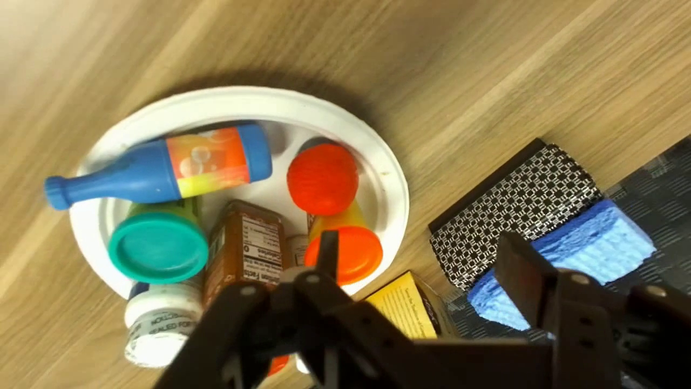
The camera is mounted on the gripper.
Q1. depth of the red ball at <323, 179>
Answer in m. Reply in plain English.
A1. From the viewpoint of this photo, the red ball at <323, 179> is 0.231 metres away.

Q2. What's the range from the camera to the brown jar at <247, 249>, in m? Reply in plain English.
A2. The depth of the brown jar at <247, 249> is 0.242 metres.

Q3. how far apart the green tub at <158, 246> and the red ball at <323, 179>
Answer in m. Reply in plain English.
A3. Straight-line distance, the green tub at <158, 246> to the red ball at <323, 179>: 0.097 metres.

